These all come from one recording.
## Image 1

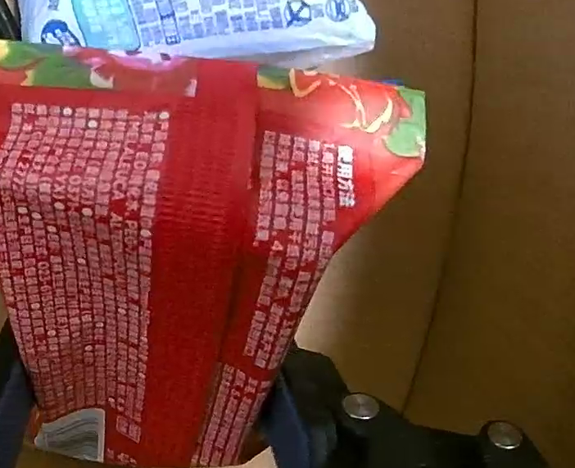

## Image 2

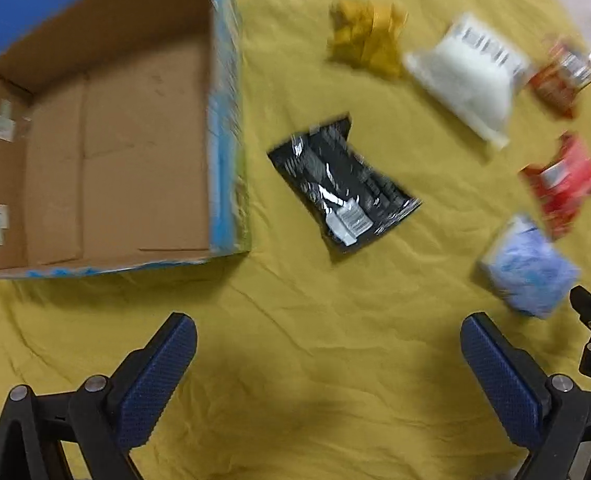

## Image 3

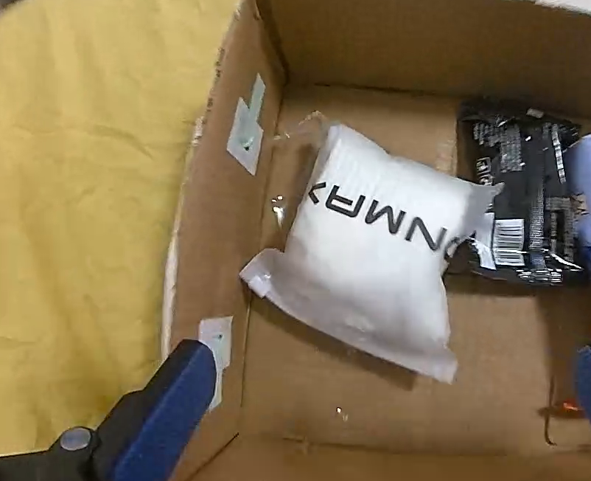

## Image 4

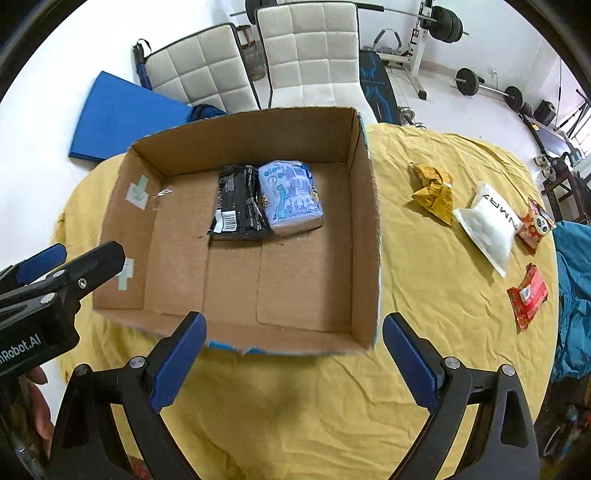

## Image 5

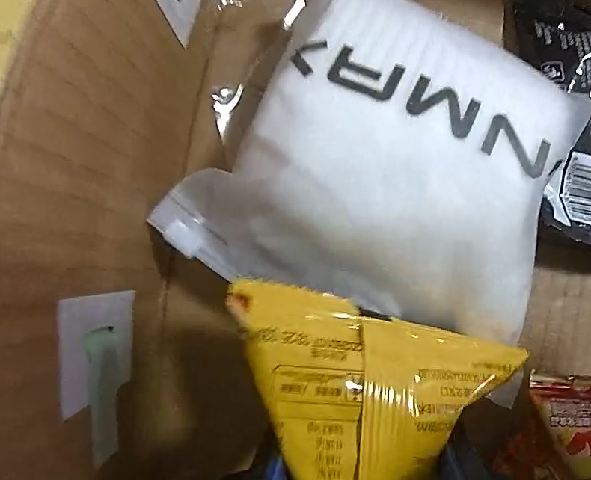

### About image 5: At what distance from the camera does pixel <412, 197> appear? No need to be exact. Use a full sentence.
Along the camera's viewing axis, pixel <412, 197> is 111 millimeters out.

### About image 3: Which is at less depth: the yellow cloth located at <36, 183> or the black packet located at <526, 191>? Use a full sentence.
Of the two, the yellow cloth located at <36, 183> and the black packet located at <526, 191>, the one nearest the camera is the black packet.

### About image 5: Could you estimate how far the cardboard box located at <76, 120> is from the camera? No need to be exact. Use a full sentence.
The cardboard box located at <76, 120> has a depth from the camera of 93 millimeters.

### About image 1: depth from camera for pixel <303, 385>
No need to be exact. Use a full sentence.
The depth at pixel <303, 385> is 91 millimeters.

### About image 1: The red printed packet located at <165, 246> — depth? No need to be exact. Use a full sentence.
The camera's distance to the red printed packet located at <165, 246> comes out to 69 millimeters.

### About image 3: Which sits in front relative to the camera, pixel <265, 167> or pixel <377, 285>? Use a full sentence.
Of pixel <265, 167> and pixel <377, 285>, the one in front from the camera's view is pixel <377, 285>.

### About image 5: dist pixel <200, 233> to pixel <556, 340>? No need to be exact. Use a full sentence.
A string stretched from pixel <200, 233> to pixel <556, 340> would measure 146 millimeters.

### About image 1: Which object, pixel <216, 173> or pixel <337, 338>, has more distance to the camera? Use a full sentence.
When pixel <216, 173> and pixel <337, 338> are compared by camera distance, the farther is pixel <337, 338>.

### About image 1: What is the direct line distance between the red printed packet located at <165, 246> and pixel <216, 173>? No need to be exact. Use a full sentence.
A straight line from the red printed packet located at <165, 246> to pixel <216, 173> would be 12 millimeters long.

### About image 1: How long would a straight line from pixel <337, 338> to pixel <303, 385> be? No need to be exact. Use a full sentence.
From pixel <337, 338> to pixel <303, 385> it is 54 millimeters.

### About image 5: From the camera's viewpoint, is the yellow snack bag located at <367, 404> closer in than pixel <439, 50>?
yes

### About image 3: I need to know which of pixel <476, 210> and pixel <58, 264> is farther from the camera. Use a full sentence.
Comparing pixel <58, 264> and pixel <476, 210>, the more distant object is pixel <58, 264>.

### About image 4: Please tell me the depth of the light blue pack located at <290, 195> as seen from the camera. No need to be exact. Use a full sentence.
The light blue pack located at <290, 195> lies at roughly 270 millimeters from the camera.

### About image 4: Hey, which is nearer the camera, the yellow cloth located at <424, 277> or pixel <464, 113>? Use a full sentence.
When the yellow cloth located at <424, 277> and pixel <464, 113> are compared by distance to the camera, the closer is the yellow cloth located at <424, 277>.

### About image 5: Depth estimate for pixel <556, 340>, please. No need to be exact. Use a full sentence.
From where the picture was taken, pixel <556, 340> is about 166 millimeters away.

